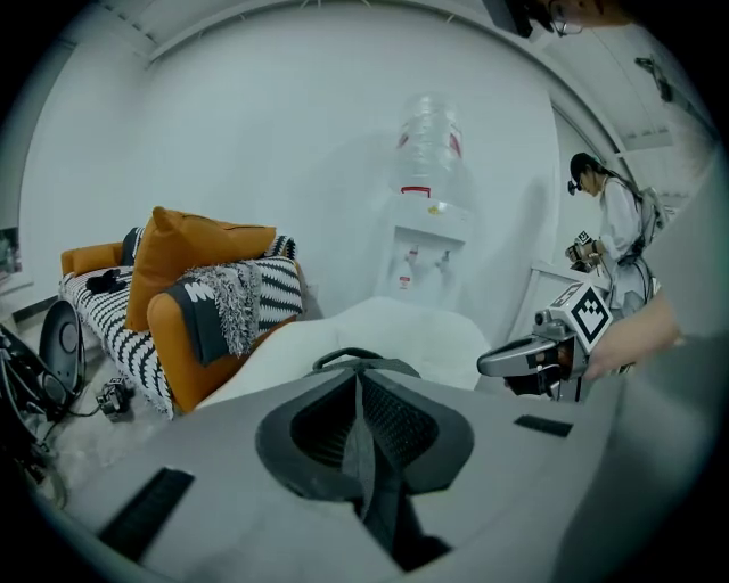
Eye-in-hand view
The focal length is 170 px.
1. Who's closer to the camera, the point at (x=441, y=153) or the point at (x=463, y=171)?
The point at (x=441, y=153).
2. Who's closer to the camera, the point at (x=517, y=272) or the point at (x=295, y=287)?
The point at (x=295, y=287).
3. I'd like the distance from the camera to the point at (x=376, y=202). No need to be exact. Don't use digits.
Seventy-eight centimetres.
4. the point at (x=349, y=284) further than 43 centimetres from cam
Yes.
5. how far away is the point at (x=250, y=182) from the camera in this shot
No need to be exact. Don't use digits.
Seventy-four centimetres.
